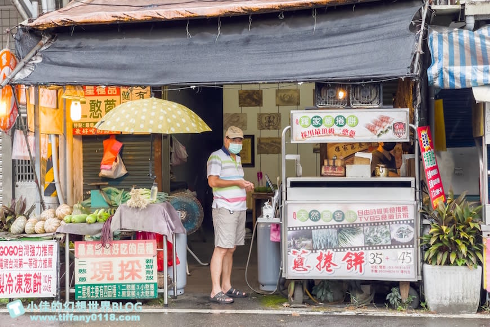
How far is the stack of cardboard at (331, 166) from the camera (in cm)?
702.7
